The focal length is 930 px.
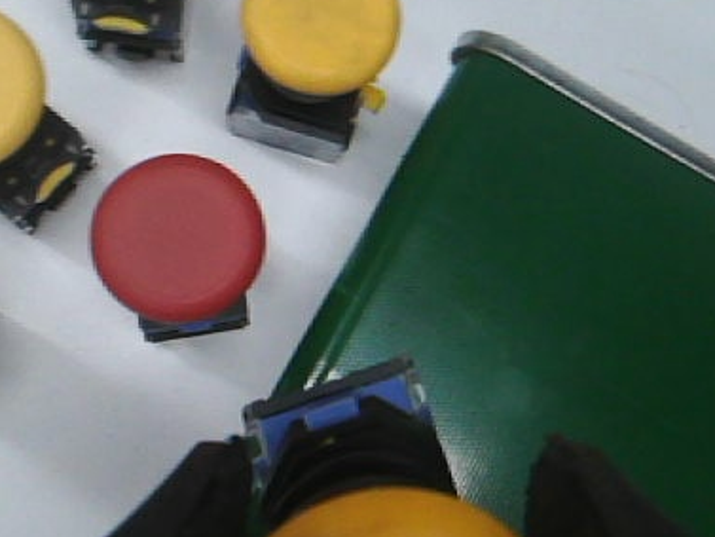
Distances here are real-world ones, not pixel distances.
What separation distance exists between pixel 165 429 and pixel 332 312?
0.274 feet

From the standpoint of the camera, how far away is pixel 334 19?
0.725 ft

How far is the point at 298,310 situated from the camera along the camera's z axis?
0.939 feet

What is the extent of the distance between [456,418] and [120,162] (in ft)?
0.441

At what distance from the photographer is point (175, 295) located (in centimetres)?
20.7

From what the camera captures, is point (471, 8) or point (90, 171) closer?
point (90, 171)

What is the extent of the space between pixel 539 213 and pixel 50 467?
15.6 centimetres

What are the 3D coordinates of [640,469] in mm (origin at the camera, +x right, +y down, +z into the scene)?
(68, 49, 221)

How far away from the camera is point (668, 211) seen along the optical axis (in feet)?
0.759

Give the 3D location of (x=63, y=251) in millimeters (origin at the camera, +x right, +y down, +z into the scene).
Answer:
(-87, -5, 279)

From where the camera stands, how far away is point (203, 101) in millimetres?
291

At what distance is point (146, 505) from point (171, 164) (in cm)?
12.0

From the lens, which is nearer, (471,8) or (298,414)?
(298,414)

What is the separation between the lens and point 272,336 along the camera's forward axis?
0.284 meters

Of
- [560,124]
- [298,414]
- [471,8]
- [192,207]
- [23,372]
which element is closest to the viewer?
[298,414]

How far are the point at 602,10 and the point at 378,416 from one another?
0.717ft

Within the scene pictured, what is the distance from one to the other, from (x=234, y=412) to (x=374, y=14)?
12.5 cm

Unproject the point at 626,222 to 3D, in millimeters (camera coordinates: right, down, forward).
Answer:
(67, -11, 229)

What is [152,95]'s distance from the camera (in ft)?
0.950

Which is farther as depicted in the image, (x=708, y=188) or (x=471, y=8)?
(x=471, y=8)

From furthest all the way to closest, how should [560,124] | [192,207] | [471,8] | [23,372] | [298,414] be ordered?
[471,8] → [23,372] → [560,124] → [192,207] → [298,414]

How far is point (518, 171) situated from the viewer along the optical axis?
0.227m

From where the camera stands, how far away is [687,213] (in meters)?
0.232
